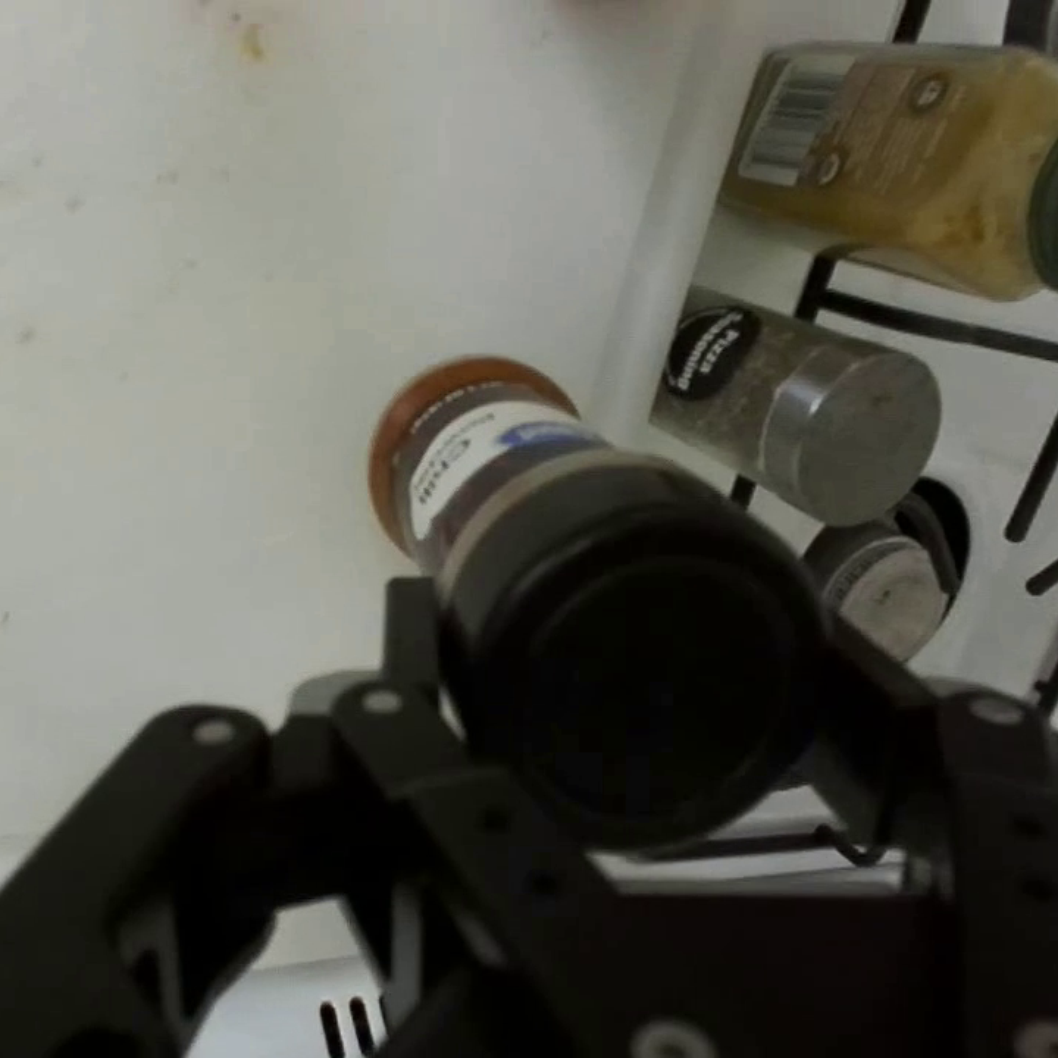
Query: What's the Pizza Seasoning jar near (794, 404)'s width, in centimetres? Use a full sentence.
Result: From the image, the width of the Pizza Seasoning jar near (794, 404) is estimated at 4.3 centimetres.
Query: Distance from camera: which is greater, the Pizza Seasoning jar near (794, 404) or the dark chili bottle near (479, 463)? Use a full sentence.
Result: From the camera's viewpoint, the farther of the Pizza Seasoning jar near (794, 404) and the dark chili bottle near (479, 463) is the Pizza Seasoning jar.
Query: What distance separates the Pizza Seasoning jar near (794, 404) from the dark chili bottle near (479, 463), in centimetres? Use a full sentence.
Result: The real-world distance between the Pizza Seasoning jar near (794, 404) and the dark chili bottle near (479, 463) is approximately 11.6 centimetres.
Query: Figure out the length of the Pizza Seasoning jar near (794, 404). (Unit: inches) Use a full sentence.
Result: The physical length of the Pizza Seasoning jar near (794, 404) comes to roughly 2.7 inches.
